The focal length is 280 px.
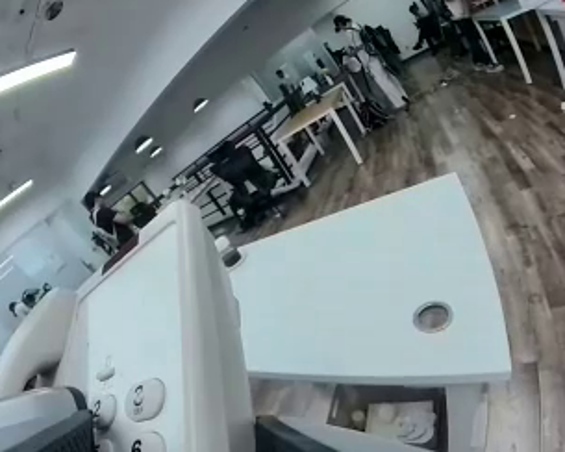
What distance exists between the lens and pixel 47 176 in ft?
14.762

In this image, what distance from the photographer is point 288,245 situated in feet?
3.150

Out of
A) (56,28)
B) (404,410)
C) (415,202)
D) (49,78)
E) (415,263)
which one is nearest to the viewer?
(415,263)

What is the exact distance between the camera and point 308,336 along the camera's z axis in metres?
0.577

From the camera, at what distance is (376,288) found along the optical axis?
1.979ft

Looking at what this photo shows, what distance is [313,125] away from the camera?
5313mm

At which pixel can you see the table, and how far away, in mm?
(362, 286), 630 mm

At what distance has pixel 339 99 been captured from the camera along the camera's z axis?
3659mm

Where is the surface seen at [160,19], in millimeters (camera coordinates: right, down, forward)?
(-1237, -2602, 2938)

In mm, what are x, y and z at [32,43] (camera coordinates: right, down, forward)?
(-2584, -2355, 2198)

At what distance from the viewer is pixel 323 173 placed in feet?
12.674

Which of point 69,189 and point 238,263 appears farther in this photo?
point 69,189

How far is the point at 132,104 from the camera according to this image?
371.4 centimetres

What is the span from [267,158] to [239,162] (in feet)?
3.237

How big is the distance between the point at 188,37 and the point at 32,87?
2.347m

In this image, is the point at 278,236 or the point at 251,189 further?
the point at 251,189

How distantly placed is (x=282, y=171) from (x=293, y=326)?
3299 millimetres

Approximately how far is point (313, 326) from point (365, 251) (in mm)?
238
